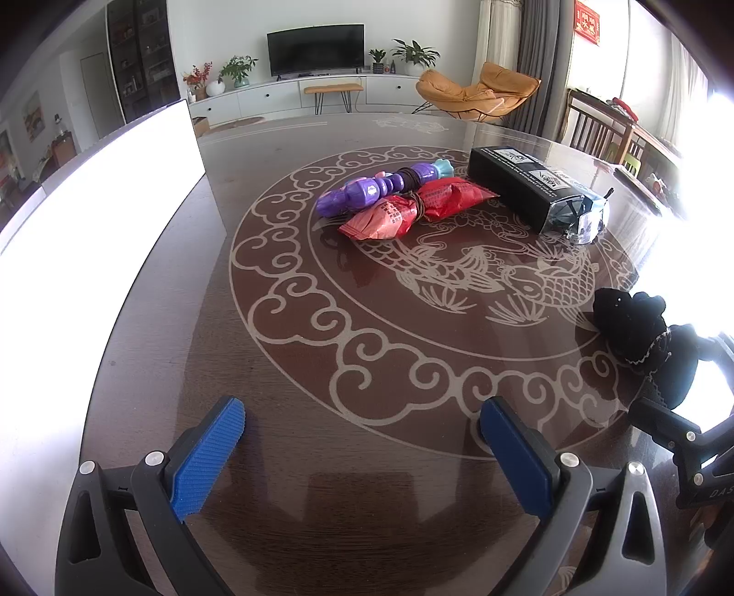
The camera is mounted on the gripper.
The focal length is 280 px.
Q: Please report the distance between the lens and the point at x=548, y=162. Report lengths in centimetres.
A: 30.3 centimetres.
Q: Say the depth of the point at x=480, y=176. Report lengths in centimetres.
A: 22.1 centimetres.
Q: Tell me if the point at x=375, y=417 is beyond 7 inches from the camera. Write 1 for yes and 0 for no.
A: 0
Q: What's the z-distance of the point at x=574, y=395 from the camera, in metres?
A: 0.109 metres.
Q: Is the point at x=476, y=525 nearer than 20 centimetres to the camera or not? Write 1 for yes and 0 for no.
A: 1
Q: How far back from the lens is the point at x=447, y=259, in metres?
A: 0.164 metres.
